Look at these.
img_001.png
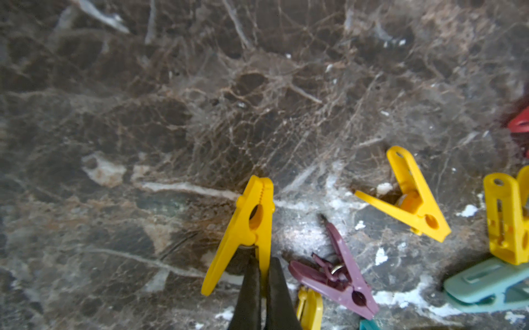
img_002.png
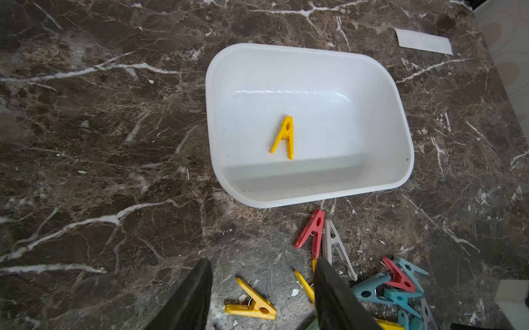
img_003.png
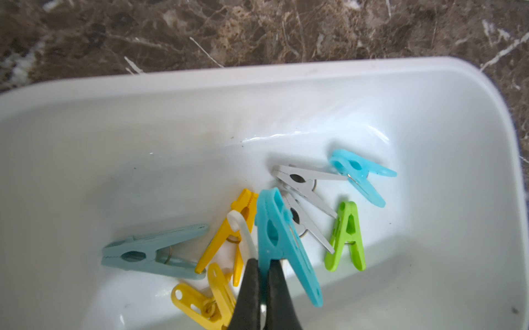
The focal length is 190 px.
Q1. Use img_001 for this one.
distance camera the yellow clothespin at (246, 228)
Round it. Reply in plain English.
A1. Close to 8 centimeters.

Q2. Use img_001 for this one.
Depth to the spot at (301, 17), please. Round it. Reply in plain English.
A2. 8 centimeters from the camera.

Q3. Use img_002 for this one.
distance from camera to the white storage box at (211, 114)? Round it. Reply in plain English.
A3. I'd say 17 centimeters.

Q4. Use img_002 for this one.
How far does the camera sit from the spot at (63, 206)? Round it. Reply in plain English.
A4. The camera is 18 centimeters from the spot at (63, 206).

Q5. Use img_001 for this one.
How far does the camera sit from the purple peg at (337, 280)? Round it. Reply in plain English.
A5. It's about 10 centimeters away.

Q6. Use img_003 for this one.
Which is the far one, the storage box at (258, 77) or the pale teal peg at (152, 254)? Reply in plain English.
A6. My answer is the pale teal peg.

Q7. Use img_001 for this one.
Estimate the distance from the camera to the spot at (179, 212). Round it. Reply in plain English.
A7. The spot at (179, 212) sits about 9 centimeters away.

